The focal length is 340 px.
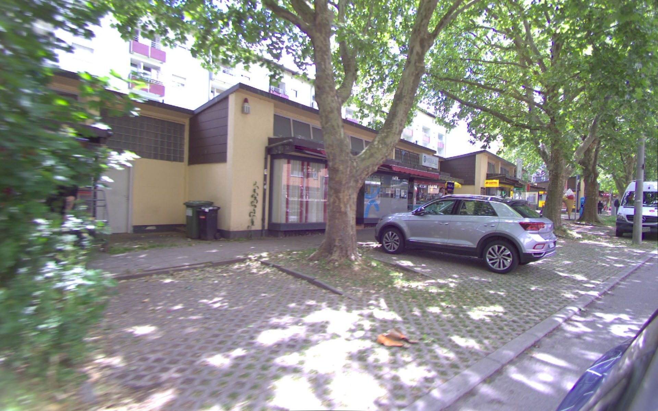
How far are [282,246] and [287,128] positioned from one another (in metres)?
4.67

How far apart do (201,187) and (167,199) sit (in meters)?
1.27

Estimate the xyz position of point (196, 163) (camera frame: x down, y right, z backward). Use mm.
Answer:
(-1178, -4132, -10944)

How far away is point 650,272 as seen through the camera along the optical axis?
7.48 metres

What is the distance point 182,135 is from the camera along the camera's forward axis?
11384mm

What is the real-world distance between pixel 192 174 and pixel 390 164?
7778mm

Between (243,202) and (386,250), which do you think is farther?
(243,202)

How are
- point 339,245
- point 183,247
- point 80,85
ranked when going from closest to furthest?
point 80,85
point 339,245
point 183,247

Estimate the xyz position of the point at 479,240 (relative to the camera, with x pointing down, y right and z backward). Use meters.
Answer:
(0.80, 3.31, -7.25)

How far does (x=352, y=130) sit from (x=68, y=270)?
36.0 ft

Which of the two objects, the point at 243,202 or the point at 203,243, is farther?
the point at 243,202

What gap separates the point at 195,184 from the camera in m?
11.0

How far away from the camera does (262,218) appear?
1041 cm

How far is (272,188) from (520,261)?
22.7 feet

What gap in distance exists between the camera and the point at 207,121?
10525 millimetres

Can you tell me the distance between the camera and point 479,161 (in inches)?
824

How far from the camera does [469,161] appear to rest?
2135cm

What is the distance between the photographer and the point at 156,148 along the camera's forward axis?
10.7 metres

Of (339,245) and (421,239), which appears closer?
(339,245)

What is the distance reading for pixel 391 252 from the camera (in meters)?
8.77

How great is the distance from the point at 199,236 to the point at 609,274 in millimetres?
9957

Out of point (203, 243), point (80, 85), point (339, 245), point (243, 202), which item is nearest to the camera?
point (80, 85)

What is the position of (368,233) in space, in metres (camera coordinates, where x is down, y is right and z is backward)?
(1.08, 1.57, -12.08)
